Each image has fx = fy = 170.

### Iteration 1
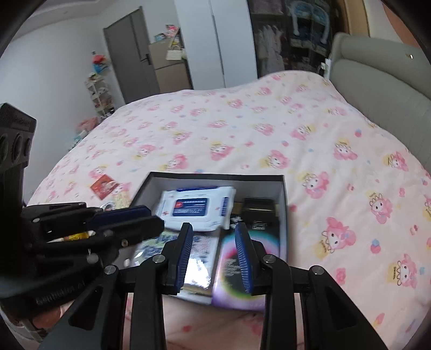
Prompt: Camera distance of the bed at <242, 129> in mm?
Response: 608 millimetres

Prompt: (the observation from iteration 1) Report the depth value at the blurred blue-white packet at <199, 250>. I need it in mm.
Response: 286 millimetres


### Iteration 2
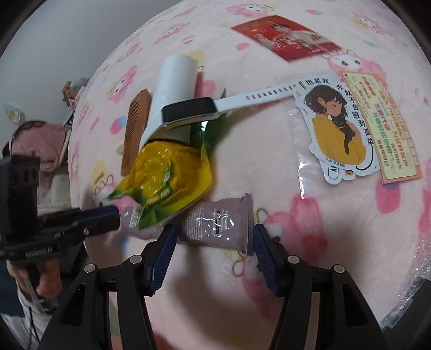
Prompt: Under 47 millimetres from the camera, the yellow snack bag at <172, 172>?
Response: No

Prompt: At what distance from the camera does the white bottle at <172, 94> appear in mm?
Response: 128 millimetres


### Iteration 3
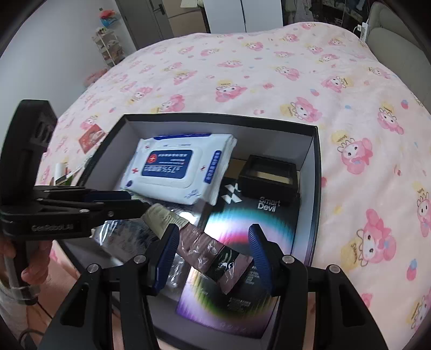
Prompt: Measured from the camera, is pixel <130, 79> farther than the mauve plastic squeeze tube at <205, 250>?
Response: Yes

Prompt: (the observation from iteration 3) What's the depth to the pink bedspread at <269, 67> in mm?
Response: 396 millimetres

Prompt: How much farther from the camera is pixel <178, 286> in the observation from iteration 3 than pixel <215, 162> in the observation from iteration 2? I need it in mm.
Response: 31 millimetres


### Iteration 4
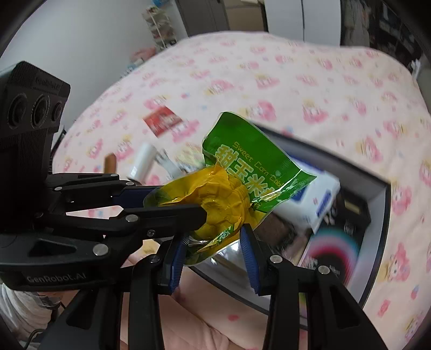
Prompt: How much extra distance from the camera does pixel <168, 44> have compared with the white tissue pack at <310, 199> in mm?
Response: 1527 millimetres

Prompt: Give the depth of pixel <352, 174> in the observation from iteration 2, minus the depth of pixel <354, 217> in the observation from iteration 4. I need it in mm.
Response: -119 millimetres

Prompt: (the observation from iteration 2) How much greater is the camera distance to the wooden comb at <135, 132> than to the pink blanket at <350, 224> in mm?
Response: 95 millimetres

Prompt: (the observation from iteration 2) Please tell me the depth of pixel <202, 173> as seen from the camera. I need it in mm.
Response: 125 millimetres

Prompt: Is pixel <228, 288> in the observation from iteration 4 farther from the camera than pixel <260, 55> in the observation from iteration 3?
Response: No

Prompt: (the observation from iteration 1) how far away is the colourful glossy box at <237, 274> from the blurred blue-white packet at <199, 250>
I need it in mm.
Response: 83 millimetres

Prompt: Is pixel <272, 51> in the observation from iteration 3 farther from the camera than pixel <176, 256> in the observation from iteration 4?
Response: Yes

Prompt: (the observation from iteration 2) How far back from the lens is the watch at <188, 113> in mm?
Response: 113 millimetres

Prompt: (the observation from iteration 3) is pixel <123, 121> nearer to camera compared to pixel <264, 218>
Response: No

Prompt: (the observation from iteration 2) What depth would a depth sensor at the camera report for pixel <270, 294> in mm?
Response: 88 millimetres

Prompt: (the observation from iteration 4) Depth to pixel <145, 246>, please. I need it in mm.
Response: 298 millimetres

